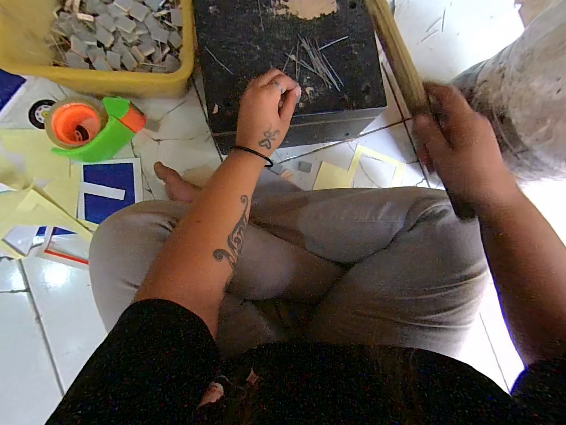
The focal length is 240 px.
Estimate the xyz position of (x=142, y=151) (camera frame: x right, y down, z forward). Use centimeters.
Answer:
(-27.5, -11.8, 46.4)

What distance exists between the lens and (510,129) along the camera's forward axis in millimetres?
323

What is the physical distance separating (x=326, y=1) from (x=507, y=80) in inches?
11.17

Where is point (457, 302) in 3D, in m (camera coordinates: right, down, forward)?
(0.222, 0.114, 0.303)

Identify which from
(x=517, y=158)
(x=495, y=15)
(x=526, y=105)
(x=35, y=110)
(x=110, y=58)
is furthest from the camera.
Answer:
(x=495, y=15)

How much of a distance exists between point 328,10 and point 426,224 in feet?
1.180

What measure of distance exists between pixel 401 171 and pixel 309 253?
0.295 m

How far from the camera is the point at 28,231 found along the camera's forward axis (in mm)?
431

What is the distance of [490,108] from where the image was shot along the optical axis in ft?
1.119

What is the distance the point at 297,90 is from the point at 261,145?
0.094 metres

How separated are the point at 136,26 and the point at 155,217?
36.0cm

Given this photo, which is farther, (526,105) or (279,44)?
(279,44)

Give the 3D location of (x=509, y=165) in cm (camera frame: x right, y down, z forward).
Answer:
(33.0, -6.8, 34.7)

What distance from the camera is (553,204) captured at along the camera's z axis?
2.002 ft

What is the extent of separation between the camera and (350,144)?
0.509m

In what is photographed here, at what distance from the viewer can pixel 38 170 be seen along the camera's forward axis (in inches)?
17.42

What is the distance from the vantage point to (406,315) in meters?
0.312

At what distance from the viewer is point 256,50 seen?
36.1 cm

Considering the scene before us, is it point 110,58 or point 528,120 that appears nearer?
point 528,120

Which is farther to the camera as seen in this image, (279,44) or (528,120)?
(279,44)

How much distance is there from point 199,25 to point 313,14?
175 mm

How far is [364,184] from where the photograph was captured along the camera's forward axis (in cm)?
50.8

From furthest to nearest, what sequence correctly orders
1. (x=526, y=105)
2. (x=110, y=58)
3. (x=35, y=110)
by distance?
(x=35, y=110) > (x=110, y=58) > (x=526, y=105)
